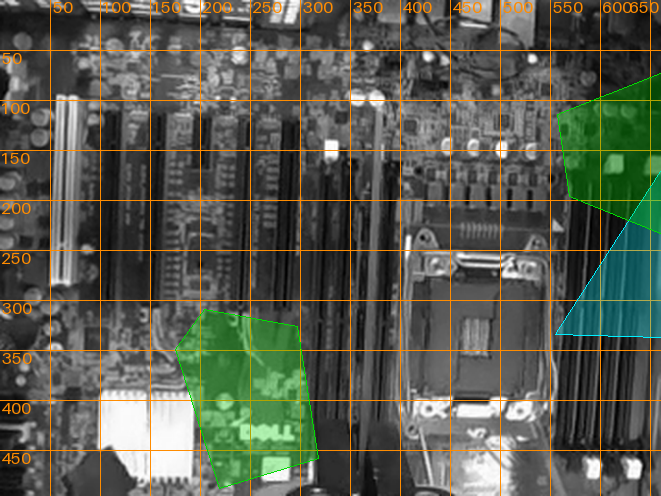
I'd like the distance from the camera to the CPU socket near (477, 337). approx. 0.369 metres
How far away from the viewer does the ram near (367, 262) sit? approx. 0.355 metres
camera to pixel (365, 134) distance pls approx. 0.353 metres
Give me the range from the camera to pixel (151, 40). approx. 0.340 metres
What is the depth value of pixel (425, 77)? approx. 0.354 metres
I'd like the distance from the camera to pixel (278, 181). approx. 0.350 metres
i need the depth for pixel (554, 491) approx. 0.378 metres
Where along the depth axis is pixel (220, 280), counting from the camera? approx. 0.351 metres
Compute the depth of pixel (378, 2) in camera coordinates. approx. 0.341 metres
